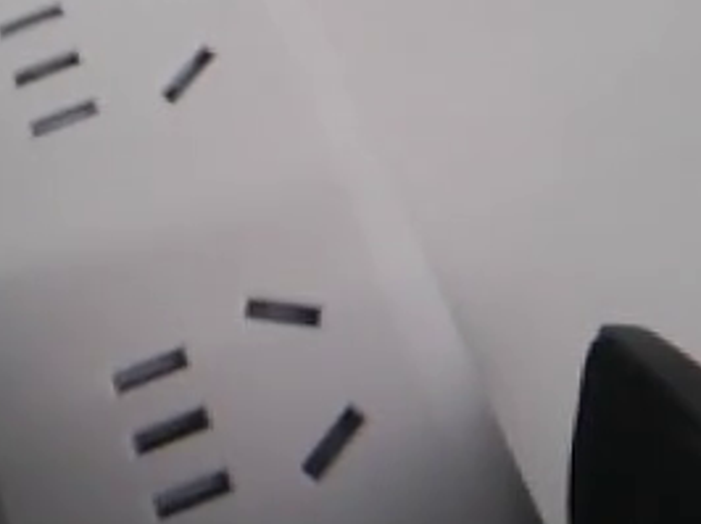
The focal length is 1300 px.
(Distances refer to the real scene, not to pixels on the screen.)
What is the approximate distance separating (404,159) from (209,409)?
0.050m

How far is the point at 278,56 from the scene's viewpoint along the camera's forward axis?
134 millimetres

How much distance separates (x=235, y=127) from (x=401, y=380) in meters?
0.030

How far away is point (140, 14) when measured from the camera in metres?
0.135

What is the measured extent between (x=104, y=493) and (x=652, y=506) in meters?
0.049

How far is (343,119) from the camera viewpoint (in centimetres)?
13.2

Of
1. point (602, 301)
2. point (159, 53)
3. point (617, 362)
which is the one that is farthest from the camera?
point (602, 301)

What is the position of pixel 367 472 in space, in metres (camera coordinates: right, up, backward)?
(0.001, -0.019, -0.122)

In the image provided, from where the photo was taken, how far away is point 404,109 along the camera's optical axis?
0.163 metres

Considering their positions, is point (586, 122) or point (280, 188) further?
point (586, 122)

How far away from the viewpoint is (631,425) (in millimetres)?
108

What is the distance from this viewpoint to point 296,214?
12.9cm

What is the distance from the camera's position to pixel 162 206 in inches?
5.10

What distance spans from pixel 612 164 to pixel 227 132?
5.3cm

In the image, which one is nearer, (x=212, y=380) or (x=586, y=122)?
(x=212, y=380)

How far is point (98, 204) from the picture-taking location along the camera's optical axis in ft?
0.426

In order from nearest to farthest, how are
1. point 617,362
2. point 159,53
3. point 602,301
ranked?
point 617,362
point 159,53
point 602,301

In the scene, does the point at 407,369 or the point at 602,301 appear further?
the point at 602,301

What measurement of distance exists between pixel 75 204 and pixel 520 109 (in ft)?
0.198

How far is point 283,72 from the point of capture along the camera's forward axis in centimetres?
13.3

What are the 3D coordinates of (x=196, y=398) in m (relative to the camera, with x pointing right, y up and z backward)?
(-0.015, -0.013, -0.124)

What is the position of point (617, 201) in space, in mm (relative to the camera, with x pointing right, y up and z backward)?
(32, 7, -160)

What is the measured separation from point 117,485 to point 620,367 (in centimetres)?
4.7
